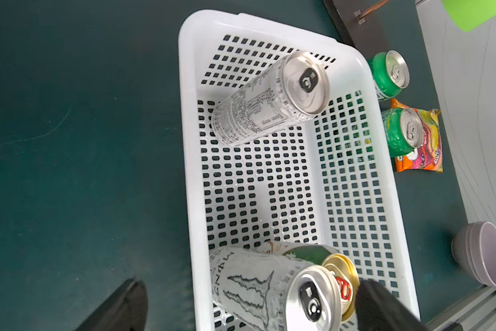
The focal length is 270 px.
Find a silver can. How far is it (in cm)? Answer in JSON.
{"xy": [284, 96], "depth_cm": 21.5}
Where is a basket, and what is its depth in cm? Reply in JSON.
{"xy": [305, 185], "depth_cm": 38.7}
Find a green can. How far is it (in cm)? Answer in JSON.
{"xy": [404, 131], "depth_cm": 35.7}
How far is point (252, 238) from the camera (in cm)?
32.8
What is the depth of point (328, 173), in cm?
38.3
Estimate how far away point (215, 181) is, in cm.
32.1
